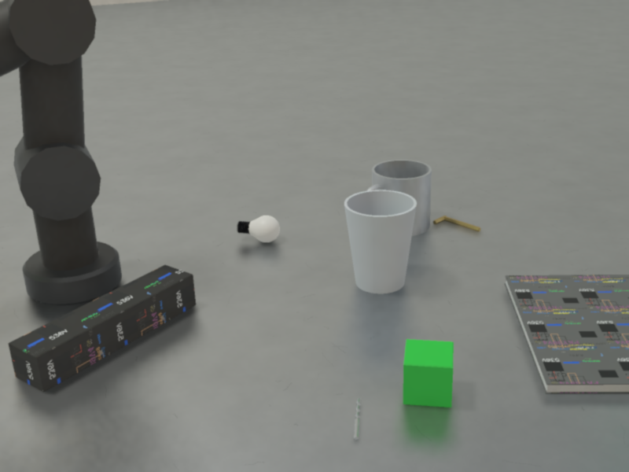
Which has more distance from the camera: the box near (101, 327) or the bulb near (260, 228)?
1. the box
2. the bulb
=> 2
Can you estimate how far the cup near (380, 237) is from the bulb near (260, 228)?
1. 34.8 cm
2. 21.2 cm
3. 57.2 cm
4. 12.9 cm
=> 2
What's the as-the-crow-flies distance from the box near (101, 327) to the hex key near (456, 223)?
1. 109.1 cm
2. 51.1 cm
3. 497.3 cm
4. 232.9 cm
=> 2
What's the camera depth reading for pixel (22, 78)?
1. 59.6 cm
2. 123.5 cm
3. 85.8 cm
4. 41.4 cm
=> 3
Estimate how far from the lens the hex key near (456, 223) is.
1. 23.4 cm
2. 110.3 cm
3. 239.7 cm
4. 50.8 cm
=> 2
